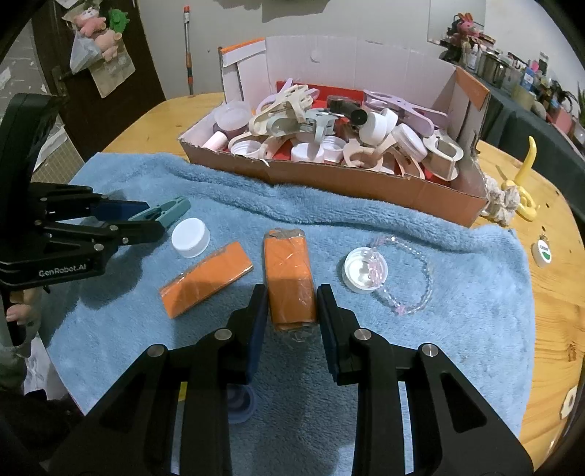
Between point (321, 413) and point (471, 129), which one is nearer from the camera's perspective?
point (321, 413)

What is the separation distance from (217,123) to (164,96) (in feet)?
5.60

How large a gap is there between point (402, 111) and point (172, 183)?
0.26 meters

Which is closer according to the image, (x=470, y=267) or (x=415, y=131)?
(x=470, y=267)

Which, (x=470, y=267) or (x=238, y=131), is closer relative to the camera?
(x=470, y=267)

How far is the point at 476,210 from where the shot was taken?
0.404ft

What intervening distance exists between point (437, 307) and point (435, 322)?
11 millimetres

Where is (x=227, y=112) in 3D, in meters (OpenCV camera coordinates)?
(-0.072, -0.137, 0.221)

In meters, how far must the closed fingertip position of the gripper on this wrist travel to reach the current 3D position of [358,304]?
0.04

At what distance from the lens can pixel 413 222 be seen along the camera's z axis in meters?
0.14

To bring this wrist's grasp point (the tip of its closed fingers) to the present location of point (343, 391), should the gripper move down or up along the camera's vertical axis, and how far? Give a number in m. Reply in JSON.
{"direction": "down", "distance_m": 0.055}

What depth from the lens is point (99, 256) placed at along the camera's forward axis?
94mm

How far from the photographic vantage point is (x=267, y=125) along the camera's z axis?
0.591 ft

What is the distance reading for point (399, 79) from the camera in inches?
8.86

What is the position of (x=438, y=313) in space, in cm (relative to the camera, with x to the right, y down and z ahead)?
(10.1, 5.5, 12.4)

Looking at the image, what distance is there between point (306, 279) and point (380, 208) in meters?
0.07

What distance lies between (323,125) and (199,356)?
8.12 inches

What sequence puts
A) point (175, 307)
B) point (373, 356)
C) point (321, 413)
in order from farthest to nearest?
point (175, 307), point (321, 413), point (373, 356)

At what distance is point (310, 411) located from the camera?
9.9 centimetres

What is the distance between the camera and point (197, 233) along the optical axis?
162mm

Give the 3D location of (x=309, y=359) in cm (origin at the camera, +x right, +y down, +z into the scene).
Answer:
(1.1, 7.4, 11.8)

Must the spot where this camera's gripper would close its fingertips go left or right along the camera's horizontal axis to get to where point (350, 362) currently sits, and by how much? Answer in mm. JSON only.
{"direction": "right", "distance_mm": 19}

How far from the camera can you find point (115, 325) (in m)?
0.13

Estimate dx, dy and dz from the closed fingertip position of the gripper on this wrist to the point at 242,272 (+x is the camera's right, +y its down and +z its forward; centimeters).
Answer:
(-3.4, -1.1, 1.7)

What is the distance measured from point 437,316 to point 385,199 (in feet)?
0.30

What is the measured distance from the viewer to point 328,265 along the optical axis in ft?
0.50

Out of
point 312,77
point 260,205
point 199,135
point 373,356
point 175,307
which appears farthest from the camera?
point 312,77
